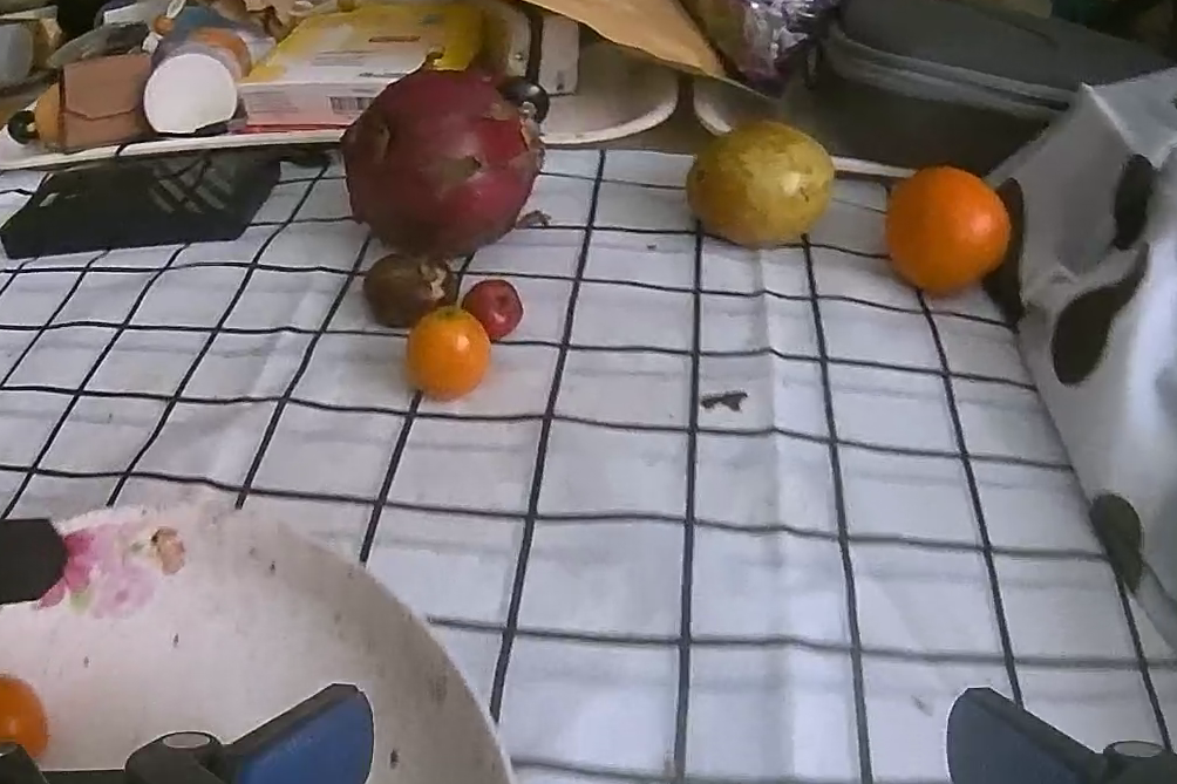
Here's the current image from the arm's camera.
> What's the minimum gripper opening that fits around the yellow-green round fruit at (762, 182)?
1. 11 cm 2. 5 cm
2. 5 cm
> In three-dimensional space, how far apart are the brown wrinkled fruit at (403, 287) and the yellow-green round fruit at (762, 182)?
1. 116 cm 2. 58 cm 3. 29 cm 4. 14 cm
4. 14 cm
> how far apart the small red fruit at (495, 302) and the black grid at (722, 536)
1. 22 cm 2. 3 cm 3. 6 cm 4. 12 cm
4. 12 cm
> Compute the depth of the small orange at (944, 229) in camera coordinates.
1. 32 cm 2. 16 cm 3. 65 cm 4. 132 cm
1. 32 cm
